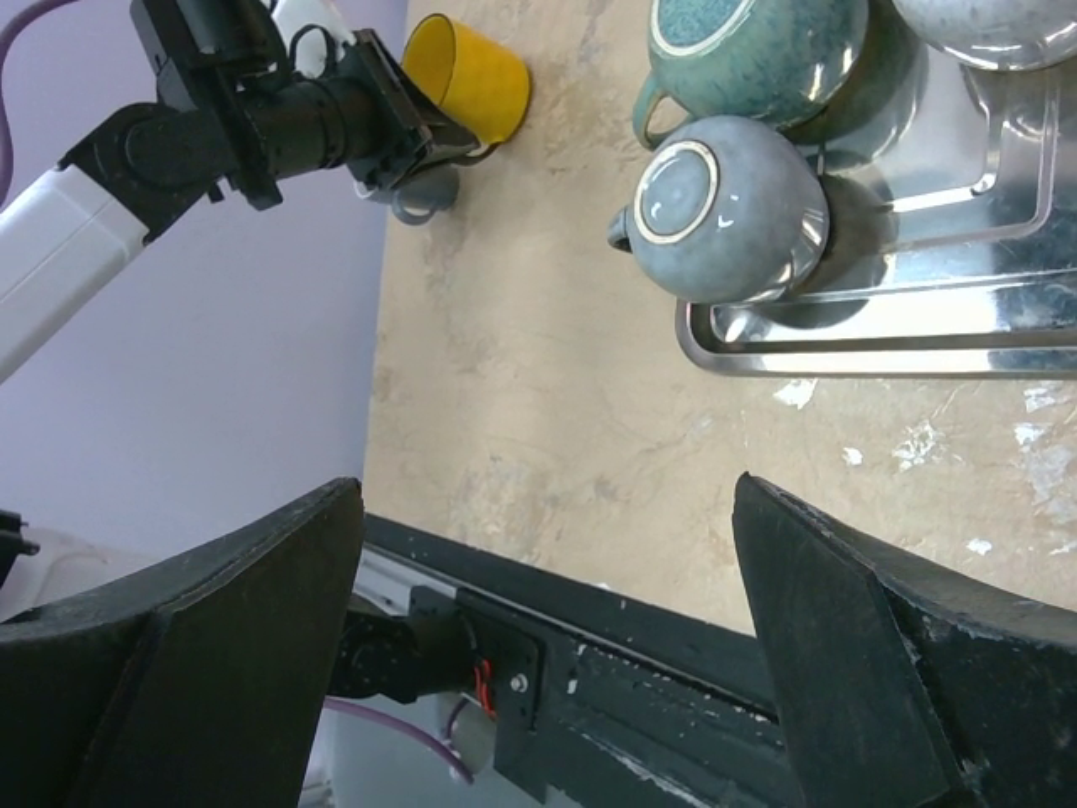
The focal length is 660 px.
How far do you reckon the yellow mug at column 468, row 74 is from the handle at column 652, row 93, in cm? 21.7 cm
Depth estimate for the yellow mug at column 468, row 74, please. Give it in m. 0.533 m
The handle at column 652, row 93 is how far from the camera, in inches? 15.0 in
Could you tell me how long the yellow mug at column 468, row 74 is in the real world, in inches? 4.6 in
